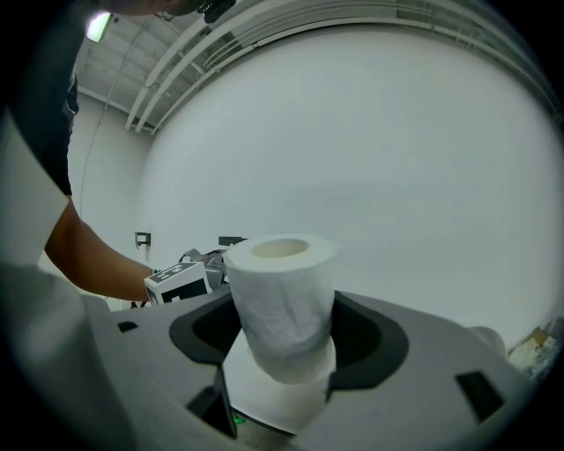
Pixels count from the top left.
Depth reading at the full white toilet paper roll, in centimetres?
6.9
